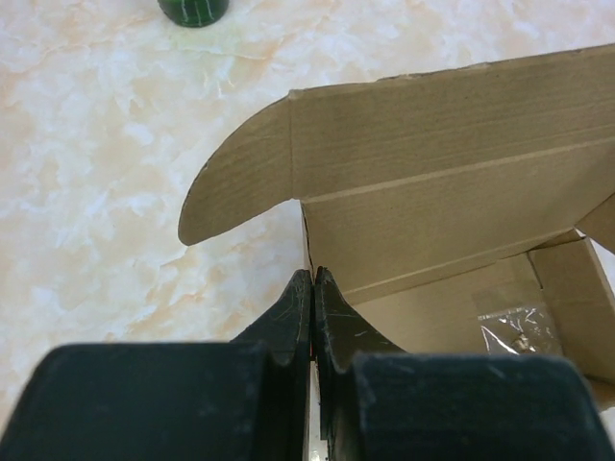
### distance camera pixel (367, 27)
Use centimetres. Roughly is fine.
33 cm

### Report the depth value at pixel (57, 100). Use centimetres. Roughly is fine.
29 cm

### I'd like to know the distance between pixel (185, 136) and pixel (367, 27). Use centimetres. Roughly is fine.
19 cm

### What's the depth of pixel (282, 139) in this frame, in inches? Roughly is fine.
4 in

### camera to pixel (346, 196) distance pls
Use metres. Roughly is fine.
0.14 m

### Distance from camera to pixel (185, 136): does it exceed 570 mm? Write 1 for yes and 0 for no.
0

